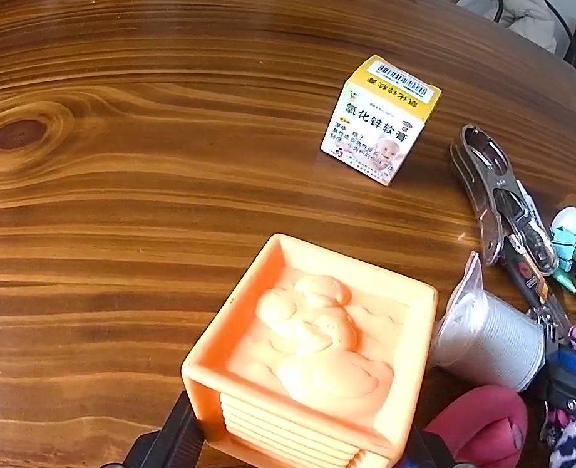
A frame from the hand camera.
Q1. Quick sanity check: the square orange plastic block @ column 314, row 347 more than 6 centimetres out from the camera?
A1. yes

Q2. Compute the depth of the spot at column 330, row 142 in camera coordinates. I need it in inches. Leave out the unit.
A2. 8.3

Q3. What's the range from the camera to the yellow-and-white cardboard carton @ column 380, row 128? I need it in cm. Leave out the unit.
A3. 18.8

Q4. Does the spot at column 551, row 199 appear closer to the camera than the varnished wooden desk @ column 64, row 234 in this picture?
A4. no

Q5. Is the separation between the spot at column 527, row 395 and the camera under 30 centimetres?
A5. yes

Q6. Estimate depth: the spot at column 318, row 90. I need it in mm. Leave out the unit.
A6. 255

